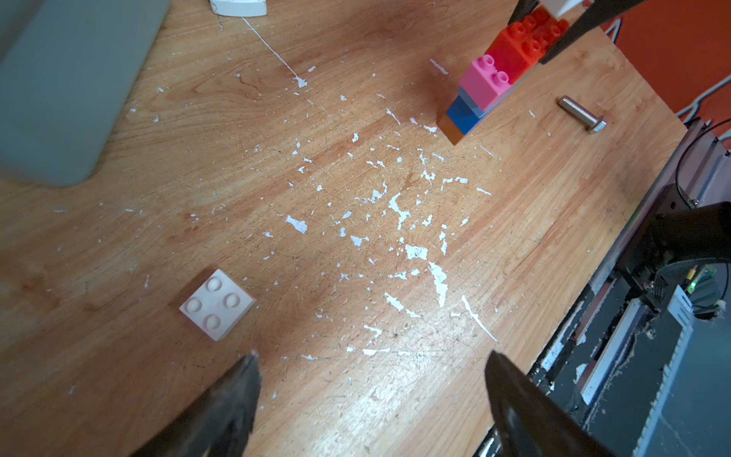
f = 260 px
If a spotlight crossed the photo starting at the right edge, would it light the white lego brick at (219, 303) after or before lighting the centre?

after

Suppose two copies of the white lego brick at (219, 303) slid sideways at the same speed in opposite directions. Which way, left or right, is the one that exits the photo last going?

right

